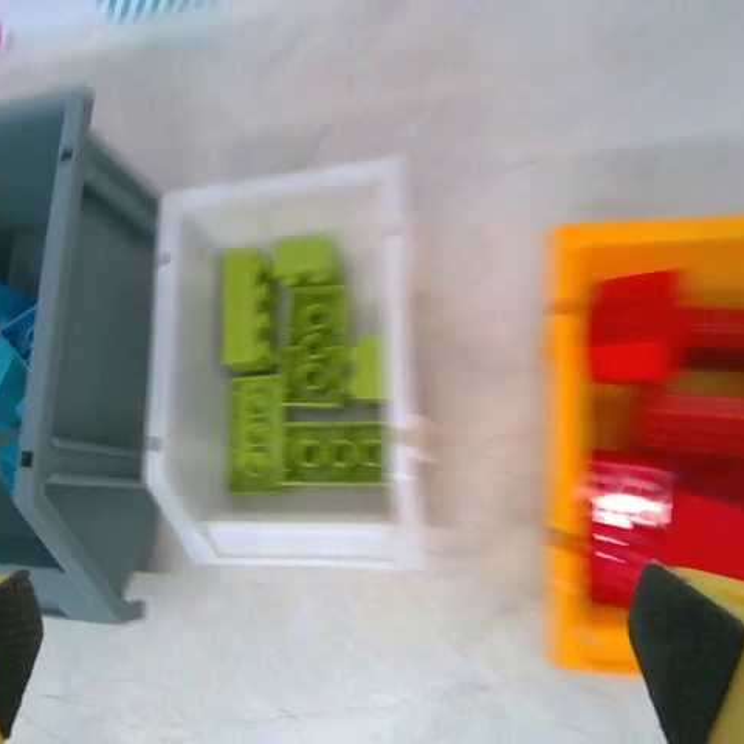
Of the lime green lego at x=247, y=275 and the white container at x=354, y=527, the narrower object in reality is the lime green lego.
Toward the white container at x=354, y=527, the lime green lego at x=247, y=275 must move in the image in this vertical direction: down.
Along the image's vertical axis, the lime green brick at x=254, y=399 is displaced from the slate grey bin at x=6, y=192 in this direction: down.
The slate grey bin at x=6, y=192, when compared with the lime green lego at x=247, y=275 in the photo, sits on the left.
Compared with the slate grey bin at x=6, y=192, the lime green brick at x=254, y=399 sits to the right in the photo.
